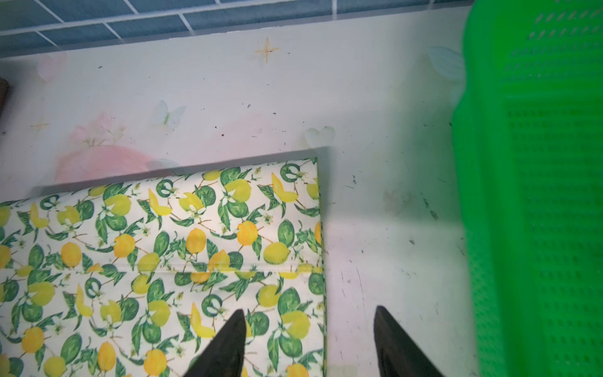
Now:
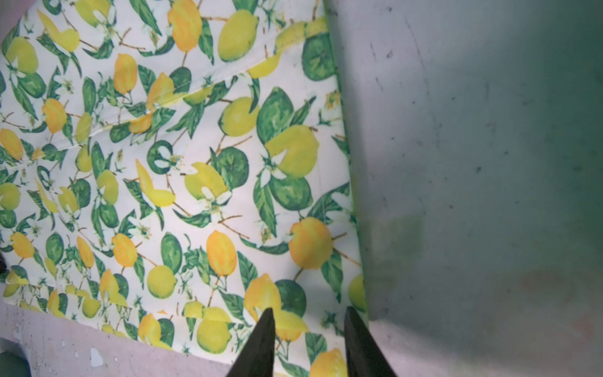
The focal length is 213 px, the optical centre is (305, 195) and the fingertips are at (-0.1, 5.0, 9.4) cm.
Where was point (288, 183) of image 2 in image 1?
[290, 340]
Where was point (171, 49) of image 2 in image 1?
[233, 239]
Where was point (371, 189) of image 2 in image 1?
[335, 346]
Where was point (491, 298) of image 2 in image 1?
out of view
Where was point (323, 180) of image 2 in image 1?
[309, 344]
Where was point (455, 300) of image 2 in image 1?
out of view
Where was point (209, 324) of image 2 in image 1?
out of view
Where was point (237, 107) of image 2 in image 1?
[268, 289]
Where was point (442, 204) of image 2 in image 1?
[366, 361]
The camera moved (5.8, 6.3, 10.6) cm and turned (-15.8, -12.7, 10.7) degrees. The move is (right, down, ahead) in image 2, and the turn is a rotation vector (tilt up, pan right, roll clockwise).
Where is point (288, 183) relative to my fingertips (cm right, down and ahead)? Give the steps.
Same point in image 1: (290, 340)
Lens distortion: small, but non-square pixels can throw off triangulation
Depth by eye ≈ 10.2 cm
Right of the camera = (x - centre x) * depth / focal length = (288 - 305) * 10.2 / 213 = -0.8 cm
Down from the camera = (y - centre y) * depth / focal length = (183 - 195) * 10.2 / 213 = -0.6 cm
Offset = (right, down, depth) - fingertips = (-0.8, -0.6, 10.2) - (-0.1, 5.0, 9.4) = (-0.7, -5.6, 0.8) cm
Between the fingers? no
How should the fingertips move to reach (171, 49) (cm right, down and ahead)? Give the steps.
Same point in image 1: (233, 239)
Lens distortion: small, but non-square pixels can throw off triangulation
Depth by eye ≈ 11.8 cm
Right of the camera ≈ -7.5 cm
Down from the camera ≈ -7.6 cm
Offset = (right, down, depth) - fingertips = (-7.5, -7.6, 11.8) - (-0.1, 5.0, 9.4) = (-7.4, -12.6, 2.4) cm
Between the fingers? no
